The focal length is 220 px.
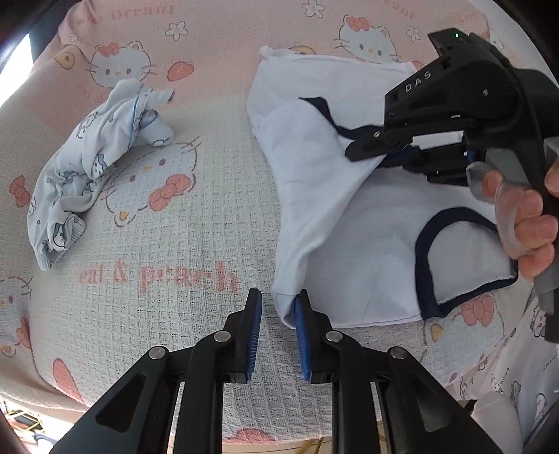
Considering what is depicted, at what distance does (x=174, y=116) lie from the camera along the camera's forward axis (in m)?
0.32

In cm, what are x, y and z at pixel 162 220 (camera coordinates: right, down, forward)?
(-12.5, -1.5, 21.3)

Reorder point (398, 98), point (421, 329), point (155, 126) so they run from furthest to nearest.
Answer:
point (155, 126) > point (421, 329) > point (398, 98)

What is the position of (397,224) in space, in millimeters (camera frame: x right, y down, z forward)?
(108, -10, 169)

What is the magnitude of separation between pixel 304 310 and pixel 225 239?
0.12 metres

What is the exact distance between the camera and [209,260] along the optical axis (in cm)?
18.9

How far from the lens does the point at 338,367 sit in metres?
0.07

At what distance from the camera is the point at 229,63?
0.41 m

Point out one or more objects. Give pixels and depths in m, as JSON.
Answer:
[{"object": "crumpled pale blue printed garment", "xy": [98, 168], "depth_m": 0.235}]

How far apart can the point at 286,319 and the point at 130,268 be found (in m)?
0.17

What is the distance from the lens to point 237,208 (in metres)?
0.21

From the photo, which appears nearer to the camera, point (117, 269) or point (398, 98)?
point (398, 98)

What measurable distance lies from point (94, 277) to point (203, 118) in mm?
285

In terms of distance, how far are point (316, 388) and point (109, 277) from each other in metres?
0.24

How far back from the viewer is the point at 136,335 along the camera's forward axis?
0.16 metres

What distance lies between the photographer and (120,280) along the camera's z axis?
0.18 meters

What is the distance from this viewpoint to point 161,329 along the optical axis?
0.16 metres

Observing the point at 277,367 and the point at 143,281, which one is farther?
the point at 143,281
